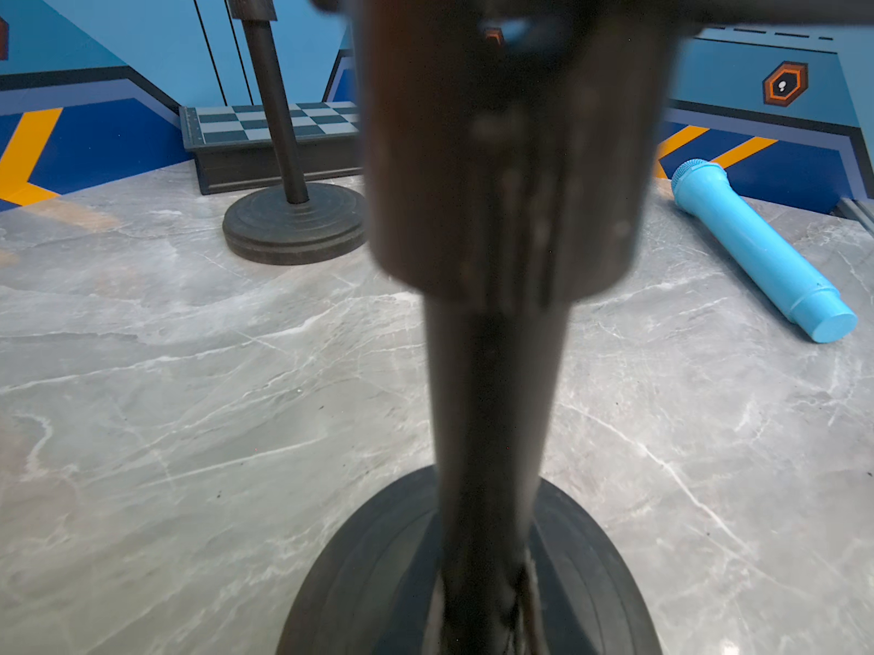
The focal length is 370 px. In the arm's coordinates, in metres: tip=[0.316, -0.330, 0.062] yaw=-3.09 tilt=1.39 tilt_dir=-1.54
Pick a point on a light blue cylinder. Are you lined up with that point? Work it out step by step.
Light blue cylinder: pixel (805, 296)
Where the gripper would land, going straight down: (472, 604)
Error right in the picture ≈ 0.220 m
Error up in the picture ≈ 0.160 m
Picture right, in the arm's axes = (cos(yaw), sin(yaw)) = (cos(-3.09), sin(-3.09)) = (-0.999, -0.052)
Picture up, in the arm's axes = (-sin(yaw), cos(yaw)) = (0.052, -0.999)
Move = error right × picture right + error up × picture up = 0.220 × (-0.999, -0.052) + 0.160 × (0.052, -0.999) = (-0.211, -0.171) m
New position = tip + move = (0.316, -0.330) + (-0.211, -0.171) = (0.105, -0.501) m
Length of the move = √((-0.211)² + (-0.171)²) = 0.272 m
Lined up (within 0.02 m)? 0.272 ≥ 0.02, so no
